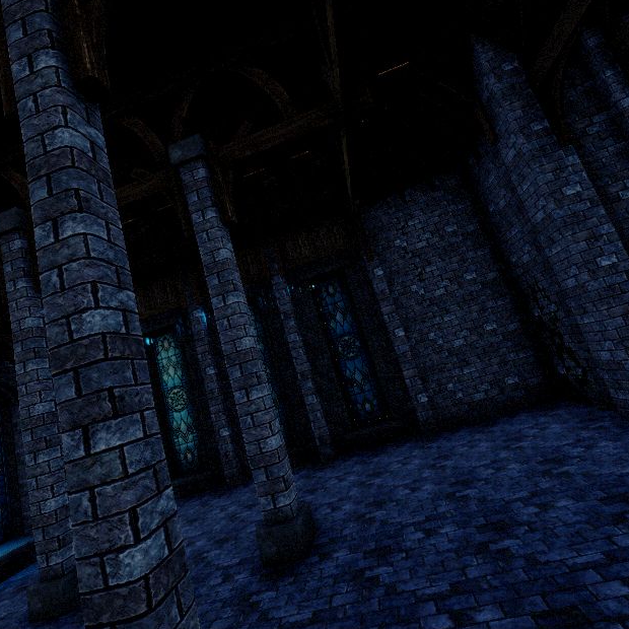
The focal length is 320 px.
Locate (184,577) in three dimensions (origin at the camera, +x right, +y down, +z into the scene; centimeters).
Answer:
(-95, 191, 235)

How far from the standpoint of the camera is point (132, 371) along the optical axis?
251cm

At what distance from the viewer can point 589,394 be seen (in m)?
7.48

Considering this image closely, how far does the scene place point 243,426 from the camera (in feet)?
16.9

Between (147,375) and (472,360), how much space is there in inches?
346

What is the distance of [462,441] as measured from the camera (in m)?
7.70

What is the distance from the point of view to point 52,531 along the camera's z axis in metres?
5.37

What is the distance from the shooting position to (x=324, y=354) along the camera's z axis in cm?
1010

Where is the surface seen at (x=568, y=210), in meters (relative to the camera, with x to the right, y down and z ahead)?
(4.84, -1.98, 6.24)

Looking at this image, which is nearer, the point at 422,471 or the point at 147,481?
the point at 147,481

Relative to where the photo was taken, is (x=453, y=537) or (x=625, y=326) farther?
(x=625, y=326)

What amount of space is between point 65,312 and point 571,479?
254 inches

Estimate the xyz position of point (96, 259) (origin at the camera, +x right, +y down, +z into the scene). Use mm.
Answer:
(-1707, -433, 2524)

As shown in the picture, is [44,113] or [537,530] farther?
[537,530]

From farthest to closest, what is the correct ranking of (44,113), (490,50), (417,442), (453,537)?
(417,442)
(490,50)
(453,537)
(44,113)

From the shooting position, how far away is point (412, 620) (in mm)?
3089

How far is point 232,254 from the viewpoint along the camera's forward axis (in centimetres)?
597

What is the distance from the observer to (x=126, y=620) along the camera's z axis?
2002mm

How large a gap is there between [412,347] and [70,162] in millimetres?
8705

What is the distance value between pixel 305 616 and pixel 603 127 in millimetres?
9731

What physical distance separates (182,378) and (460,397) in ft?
28.8

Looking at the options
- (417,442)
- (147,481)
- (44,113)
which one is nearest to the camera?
(147,481)

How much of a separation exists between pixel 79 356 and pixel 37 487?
5.16 m
